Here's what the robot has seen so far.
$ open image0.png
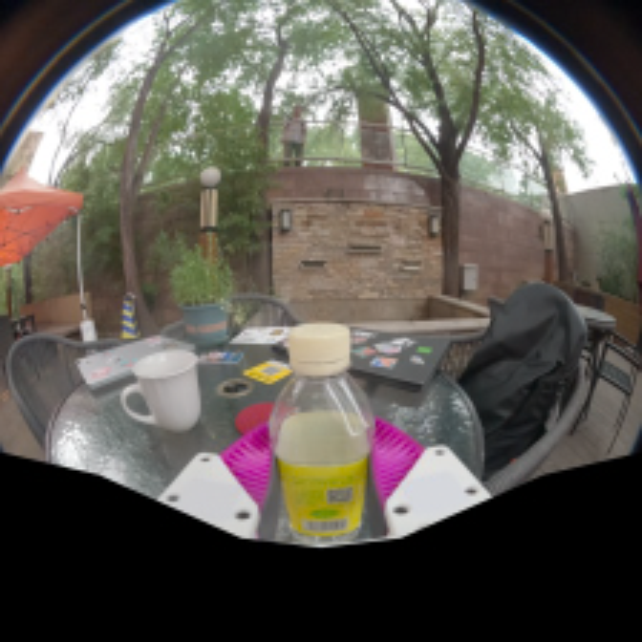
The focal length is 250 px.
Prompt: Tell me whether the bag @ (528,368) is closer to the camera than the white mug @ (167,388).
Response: No.

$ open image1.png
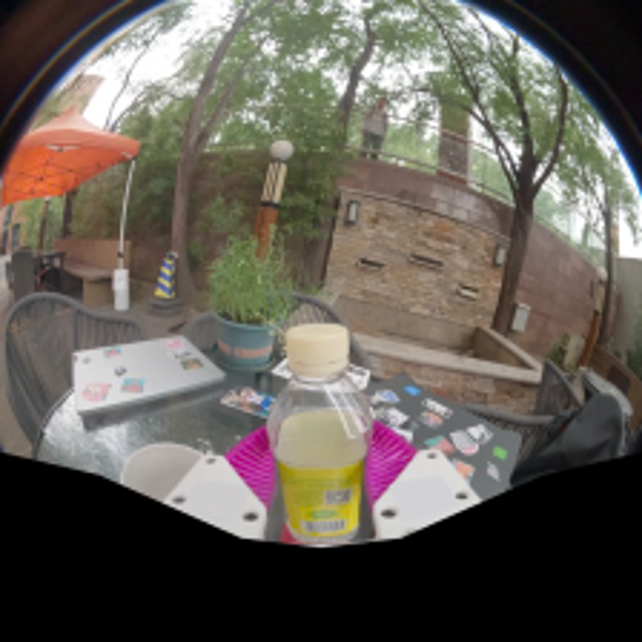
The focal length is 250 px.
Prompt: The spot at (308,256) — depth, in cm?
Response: 300

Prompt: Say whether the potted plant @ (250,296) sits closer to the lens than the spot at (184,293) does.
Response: Yes.

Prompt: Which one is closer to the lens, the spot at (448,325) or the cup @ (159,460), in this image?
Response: cup @ (159,460)

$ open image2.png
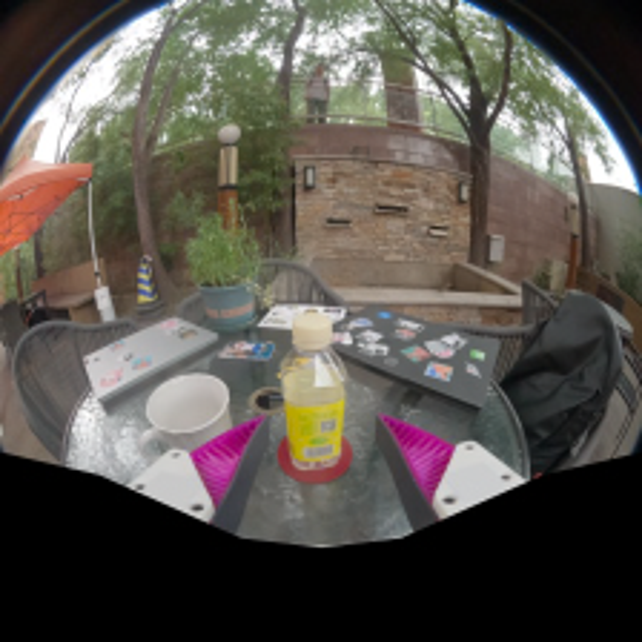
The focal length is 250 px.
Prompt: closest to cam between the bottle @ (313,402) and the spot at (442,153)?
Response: bottle @ (313,402)

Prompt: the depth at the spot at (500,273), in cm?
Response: 342

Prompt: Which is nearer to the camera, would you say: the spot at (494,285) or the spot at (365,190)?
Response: spot at (494,285)

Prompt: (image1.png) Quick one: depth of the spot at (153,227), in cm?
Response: 298

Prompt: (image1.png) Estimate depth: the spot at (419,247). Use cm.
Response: 297

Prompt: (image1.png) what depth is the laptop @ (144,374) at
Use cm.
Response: 37

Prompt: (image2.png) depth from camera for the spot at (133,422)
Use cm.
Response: 27

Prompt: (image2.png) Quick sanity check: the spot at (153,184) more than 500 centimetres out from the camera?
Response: No.

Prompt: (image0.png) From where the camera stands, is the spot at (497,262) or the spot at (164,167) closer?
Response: spot at (164,167)

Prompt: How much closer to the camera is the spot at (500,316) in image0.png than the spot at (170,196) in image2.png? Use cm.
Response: 202

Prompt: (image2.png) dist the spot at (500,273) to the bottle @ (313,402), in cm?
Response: 451

